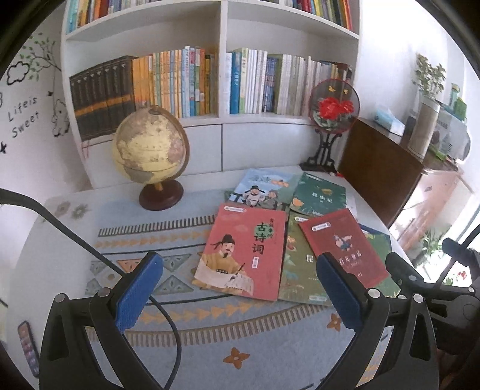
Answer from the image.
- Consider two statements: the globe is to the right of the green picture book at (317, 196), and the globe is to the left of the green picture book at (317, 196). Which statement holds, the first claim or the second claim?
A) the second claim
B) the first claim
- A
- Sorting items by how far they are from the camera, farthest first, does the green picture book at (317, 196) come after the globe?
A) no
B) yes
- A
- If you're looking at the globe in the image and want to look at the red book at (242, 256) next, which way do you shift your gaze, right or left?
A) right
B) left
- A
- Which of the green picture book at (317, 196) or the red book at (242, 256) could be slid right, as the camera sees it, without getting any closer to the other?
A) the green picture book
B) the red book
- A
